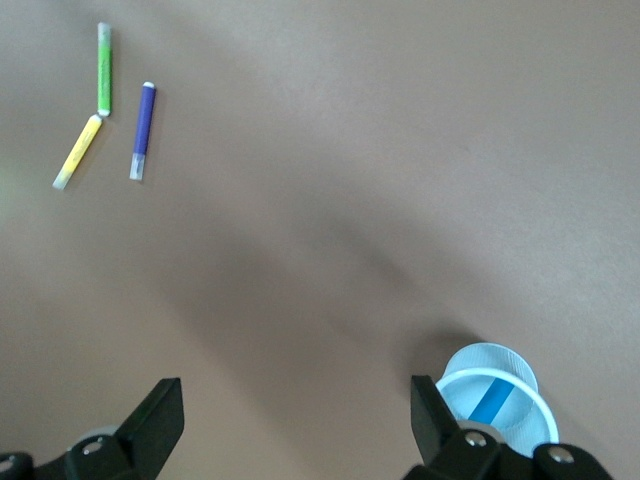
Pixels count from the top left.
| the surface at x=568, y=220 to the surface at x=372, y=312 straight line | 201 mm |
| the surface at x=568, y=220 vs the surface at x=412, y=413 farther | the surface at x=568, y=220 |
| depth at the surface at x=372, y=312 | 406 mm |
| the surface at x=332, y=382 z distance from camera | 422 mm |
| the surface at x=142, y=166 distance from lens | 530 mm |
